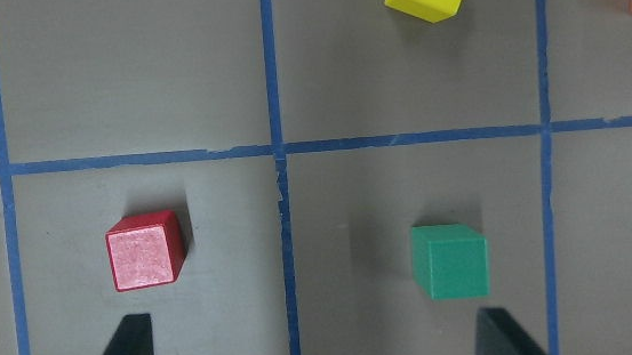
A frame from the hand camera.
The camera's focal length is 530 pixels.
Operator: Should the gripper move right or left so that it ends up farther from the red block at pixel x=145, y=247?
A. right
B. left
Robot: A
Operator: Along the camera's axes, how far is it from the red block at pixel x=145, y=247 to the green cube at pixel x=450, y=252 in each of left/right, up/down and forward/back?
A. right: 9.6 inches, then down: 0.3 inches, then forward: 0.5 inches
B. left: 9.6 inches, then down: 0.3 inches, then forward: 0.5 inches
Robot: A
